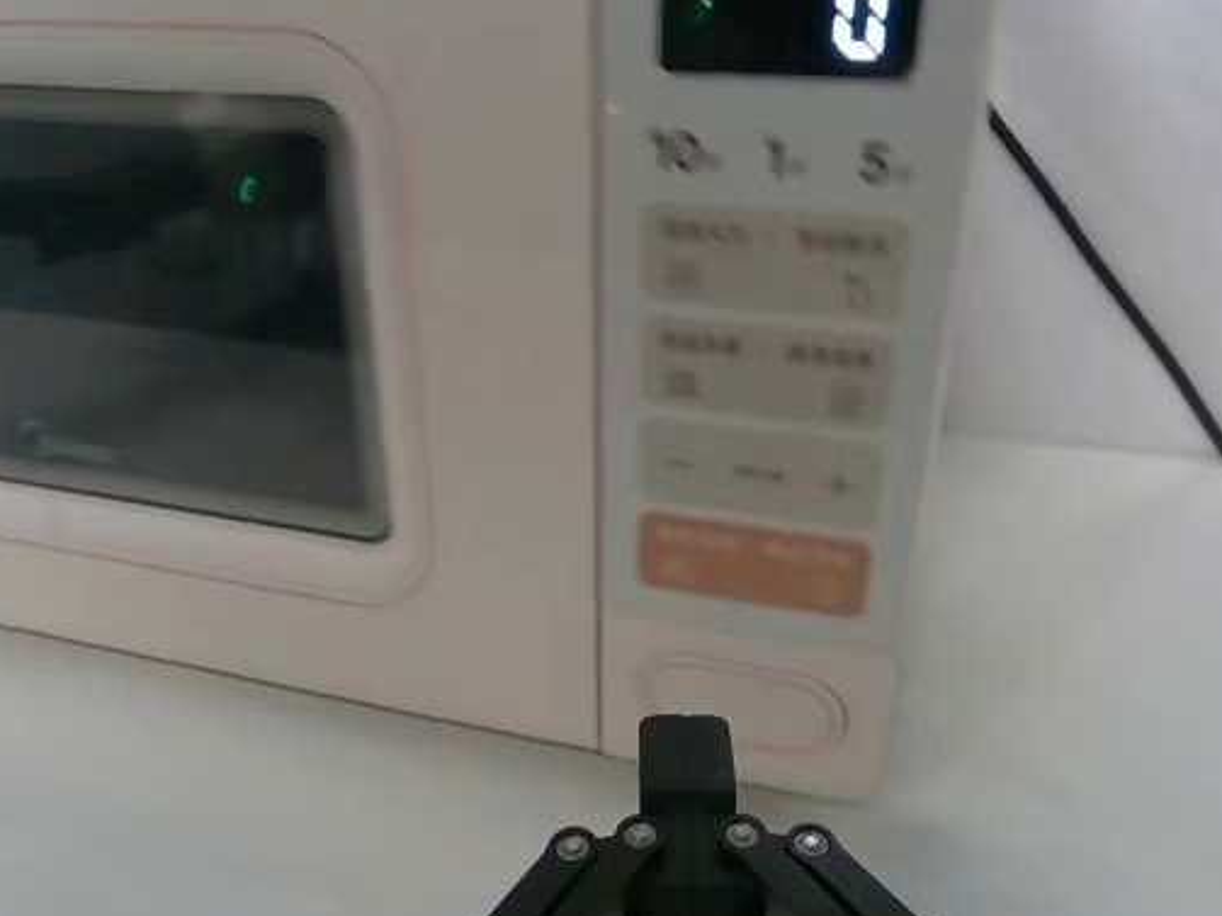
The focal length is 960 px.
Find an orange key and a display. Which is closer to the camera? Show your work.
Orange key: at (751, 564), depth ~ 24.2 cm
Display: at (795, 20), depth ~ 18.8 cm
Depths: 18.8 < 24.2
Answer: display
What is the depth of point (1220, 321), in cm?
46.8
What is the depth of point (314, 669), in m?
0.306
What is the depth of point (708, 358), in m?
0.222
